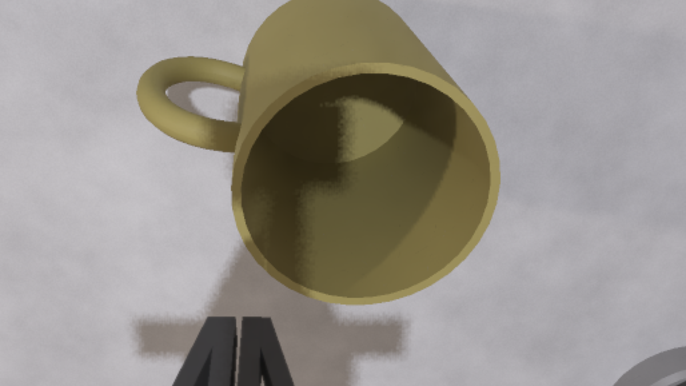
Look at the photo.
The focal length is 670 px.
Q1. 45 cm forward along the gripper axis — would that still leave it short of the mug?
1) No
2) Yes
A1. 1

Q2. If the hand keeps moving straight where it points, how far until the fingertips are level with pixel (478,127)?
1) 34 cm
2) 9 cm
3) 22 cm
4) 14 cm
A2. 2

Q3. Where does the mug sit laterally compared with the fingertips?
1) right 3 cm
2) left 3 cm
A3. 1

